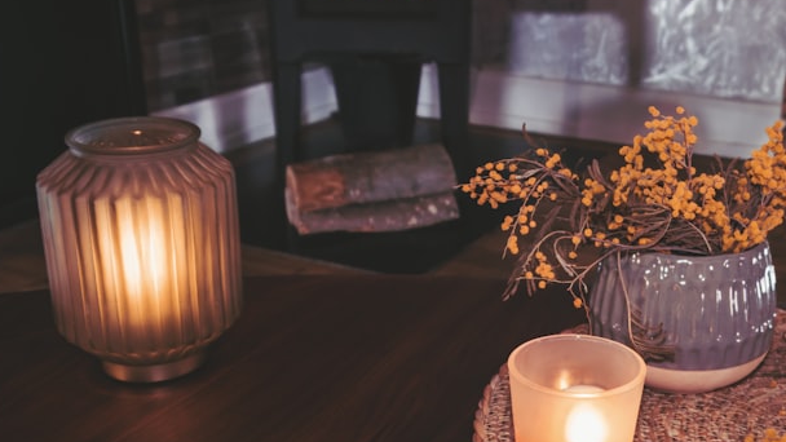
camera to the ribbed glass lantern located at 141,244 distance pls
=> About 880 mm from the camera.
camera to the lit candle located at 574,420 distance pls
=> About 779 mm from the camera.
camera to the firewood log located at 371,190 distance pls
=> About 2251 mm from the camera.
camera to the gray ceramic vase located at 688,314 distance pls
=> About 886 mm from the camera.
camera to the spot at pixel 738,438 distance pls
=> About 877 mm from the camera.
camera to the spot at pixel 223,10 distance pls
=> About 2728 mm from the camera.
